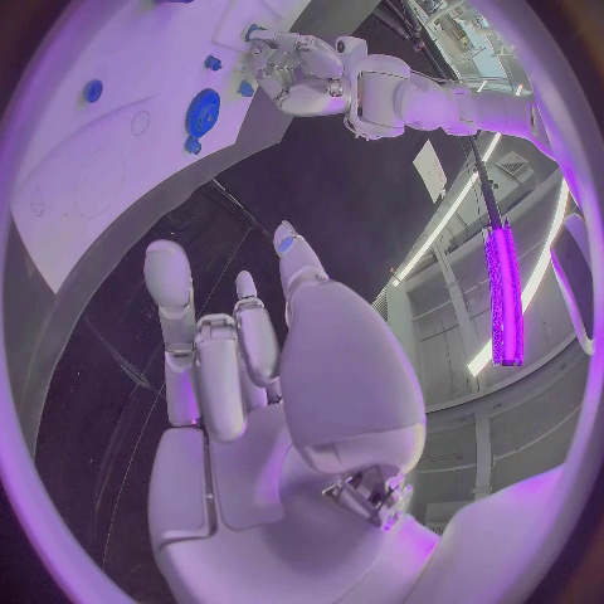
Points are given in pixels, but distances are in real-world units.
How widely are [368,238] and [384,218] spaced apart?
0.158m

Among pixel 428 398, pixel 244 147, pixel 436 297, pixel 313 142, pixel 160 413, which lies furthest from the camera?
pixel 436 297

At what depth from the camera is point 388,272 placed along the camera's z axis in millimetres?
1137

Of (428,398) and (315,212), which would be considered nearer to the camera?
(315,212)

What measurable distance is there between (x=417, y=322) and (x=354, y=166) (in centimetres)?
278.7

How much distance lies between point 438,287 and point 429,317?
474 millimetres

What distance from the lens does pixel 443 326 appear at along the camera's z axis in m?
2.183

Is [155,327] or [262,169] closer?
[155,327]

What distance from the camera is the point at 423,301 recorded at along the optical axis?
2.631 m

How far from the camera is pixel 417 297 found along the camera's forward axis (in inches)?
108.67

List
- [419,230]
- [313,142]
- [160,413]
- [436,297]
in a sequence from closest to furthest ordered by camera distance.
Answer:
[160,413] < [313,142] < [419,230] < [436,297]

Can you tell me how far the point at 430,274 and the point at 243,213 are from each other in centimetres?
325.3

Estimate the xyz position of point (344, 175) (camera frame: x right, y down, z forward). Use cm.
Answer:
(28.6, -59.8, 87.6)

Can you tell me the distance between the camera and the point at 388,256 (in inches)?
42.64

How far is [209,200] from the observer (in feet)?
2.555

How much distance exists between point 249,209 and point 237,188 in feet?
0.436

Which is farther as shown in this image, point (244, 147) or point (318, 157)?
point (318, 157)

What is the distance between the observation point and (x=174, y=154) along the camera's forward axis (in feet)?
0.568

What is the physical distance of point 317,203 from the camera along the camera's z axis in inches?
37.33

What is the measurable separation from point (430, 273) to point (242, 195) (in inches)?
128.97

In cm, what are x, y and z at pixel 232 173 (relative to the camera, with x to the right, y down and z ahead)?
(-37.7, -61.0, 85.4)

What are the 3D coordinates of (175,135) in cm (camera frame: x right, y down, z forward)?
(-16.2, -18.0, 15.1)

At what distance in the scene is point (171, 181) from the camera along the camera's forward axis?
0.679ft
